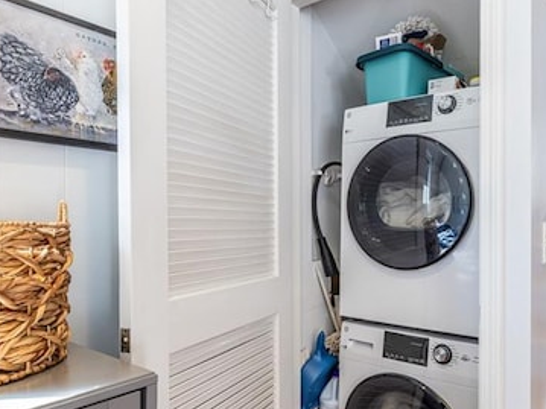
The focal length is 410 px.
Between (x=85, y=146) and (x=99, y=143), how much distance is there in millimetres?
33

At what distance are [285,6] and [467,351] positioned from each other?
1.38 metres

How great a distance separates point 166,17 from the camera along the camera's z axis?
1112 millimetres

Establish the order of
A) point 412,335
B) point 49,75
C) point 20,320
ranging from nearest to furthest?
point 20,320 → point 49,75 → point 412,335

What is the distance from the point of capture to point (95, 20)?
1.18 meters

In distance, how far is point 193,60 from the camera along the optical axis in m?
1.20

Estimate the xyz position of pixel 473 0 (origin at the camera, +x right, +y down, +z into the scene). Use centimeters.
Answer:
(88, -88, 172)

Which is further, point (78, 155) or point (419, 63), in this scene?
point (419, 63)

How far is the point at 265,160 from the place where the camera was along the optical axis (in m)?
1.46

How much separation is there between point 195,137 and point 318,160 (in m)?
0.78

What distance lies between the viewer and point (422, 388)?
51.5 inches

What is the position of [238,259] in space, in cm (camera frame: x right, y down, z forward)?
(-10, 18, 132)

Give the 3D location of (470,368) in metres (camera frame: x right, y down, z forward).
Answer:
(0.65, 0.54, 1.21)

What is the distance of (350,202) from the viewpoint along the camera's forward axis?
5.19 ft

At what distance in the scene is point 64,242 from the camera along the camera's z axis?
788 mm

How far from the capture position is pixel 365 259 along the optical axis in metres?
1.53

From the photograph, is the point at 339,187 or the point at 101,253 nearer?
the point at 101,253

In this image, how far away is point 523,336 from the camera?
36.8 inches

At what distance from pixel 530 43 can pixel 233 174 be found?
903 millimetres

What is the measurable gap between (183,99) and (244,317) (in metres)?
0.66

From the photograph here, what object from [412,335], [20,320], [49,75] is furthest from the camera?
[412,335]

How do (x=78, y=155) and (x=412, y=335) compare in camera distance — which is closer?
(x=78, y=155)

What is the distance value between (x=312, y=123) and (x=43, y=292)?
4.30ft
